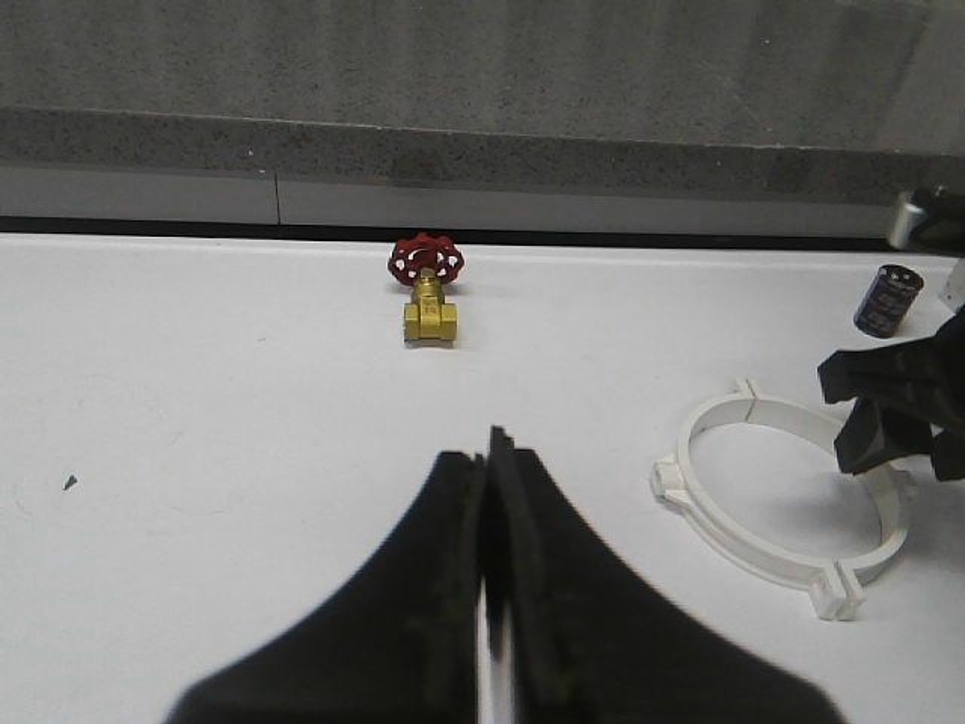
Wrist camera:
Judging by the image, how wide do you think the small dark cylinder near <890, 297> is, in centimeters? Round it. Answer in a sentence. The true width of the small dark cylinder near <890, 297> is 3 cm.
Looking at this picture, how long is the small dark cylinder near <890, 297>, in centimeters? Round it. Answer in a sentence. Physically, the small dark cylinder near <890, 297> is about 5 cm in length.
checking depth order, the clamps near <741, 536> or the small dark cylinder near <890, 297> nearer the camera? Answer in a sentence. Of the clamps near <741, 536> and the small dark cylinder near <890, 297>, the lower depth value goes to the clamps.
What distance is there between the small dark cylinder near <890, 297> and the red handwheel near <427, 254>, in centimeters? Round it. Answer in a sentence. The Euclidean distance from the small dark cylinder near <890, 297> to the red handwheel near <427, 254> measures 33 cm.
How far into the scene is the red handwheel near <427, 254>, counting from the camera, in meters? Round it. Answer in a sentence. The camera sees the red handwheel near <427, 254> at a depth of 0.51 m.
